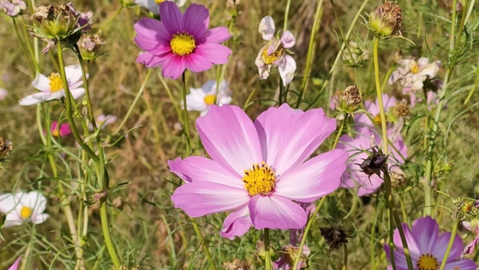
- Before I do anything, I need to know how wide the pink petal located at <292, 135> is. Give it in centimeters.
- Somewhere near 2.5 centimeters.
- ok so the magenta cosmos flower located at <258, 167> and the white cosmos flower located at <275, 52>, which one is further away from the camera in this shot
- The white cosmos flower.
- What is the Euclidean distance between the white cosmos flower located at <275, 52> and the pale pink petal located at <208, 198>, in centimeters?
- About 11.6 centimeters apart.
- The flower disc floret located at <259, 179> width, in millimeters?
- 14 millimeters
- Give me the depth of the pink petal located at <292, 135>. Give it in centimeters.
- 37.2 centimeters from the camera.
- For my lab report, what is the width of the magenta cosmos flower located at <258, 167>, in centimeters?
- I'd estimate 7.1 centimeters.
